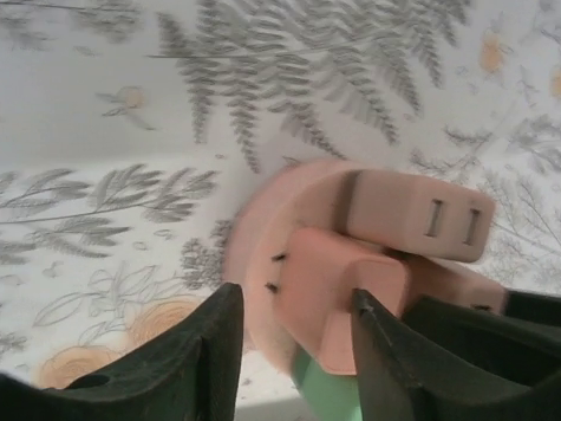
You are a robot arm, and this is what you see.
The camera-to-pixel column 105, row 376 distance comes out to 7.6 centimeters.
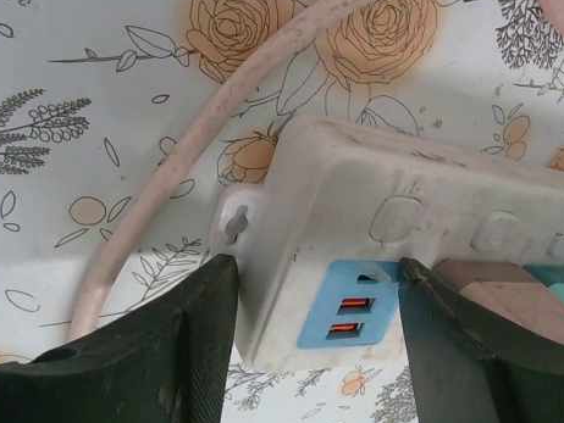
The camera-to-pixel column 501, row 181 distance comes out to 14.4 centimeters.
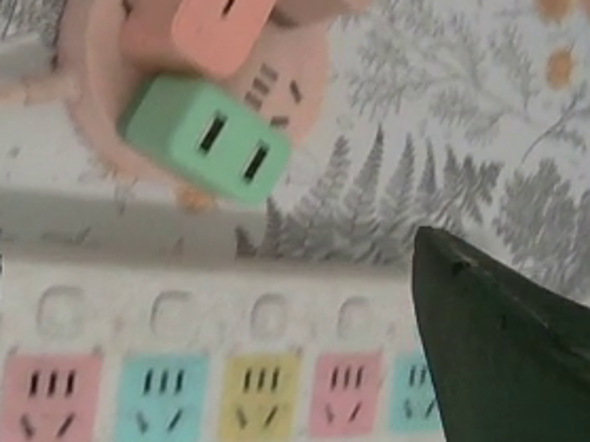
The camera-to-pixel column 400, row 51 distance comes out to 38.4 centimeters.
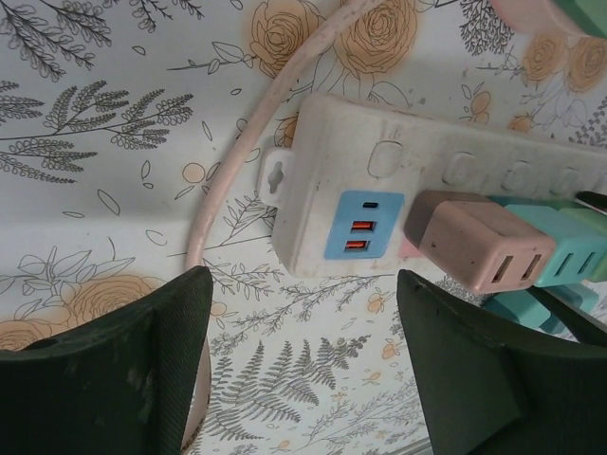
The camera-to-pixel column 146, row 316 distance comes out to 9.3 centimeters.
